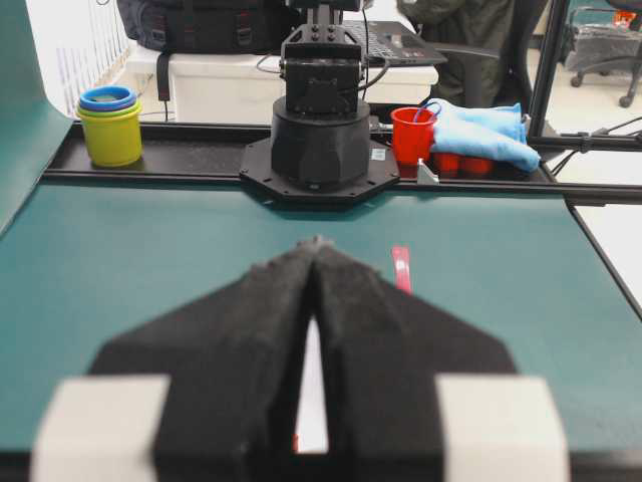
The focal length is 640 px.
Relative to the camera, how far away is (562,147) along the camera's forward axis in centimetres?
97.4

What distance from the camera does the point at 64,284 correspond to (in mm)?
617

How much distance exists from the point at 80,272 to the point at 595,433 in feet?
1.583

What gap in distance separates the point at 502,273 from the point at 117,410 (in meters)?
0.634

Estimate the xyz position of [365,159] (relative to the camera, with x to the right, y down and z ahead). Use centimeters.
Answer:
(6.9, -9.6, 78.4)

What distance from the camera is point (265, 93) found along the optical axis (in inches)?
52.99

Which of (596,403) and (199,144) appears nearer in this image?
(596,403)

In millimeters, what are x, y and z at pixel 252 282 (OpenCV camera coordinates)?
(-8, 6, 91)

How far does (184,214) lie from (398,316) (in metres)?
0.687

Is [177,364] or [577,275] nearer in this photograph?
[177,364]

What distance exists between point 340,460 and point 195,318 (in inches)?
0.95

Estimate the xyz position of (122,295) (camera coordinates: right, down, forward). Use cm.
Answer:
(-17.6, 5.5, 60.3)

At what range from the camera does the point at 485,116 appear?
0.915 meters

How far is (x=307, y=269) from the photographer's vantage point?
0.104 meters

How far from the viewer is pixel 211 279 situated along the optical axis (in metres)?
0.632

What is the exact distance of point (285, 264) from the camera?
102mm

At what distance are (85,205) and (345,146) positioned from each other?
315mm

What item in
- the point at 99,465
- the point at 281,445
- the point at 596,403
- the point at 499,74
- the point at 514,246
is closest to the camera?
the point at 99,465

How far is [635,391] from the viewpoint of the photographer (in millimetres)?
516

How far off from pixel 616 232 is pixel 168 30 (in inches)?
37.76

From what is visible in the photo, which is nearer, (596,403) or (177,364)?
(177,364)

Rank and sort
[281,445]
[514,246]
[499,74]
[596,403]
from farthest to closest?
1. [499,74]
2. [514,246]
3. [596,403]
4. [281,445]

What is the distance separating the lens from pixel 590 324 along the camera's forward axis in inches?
23.21
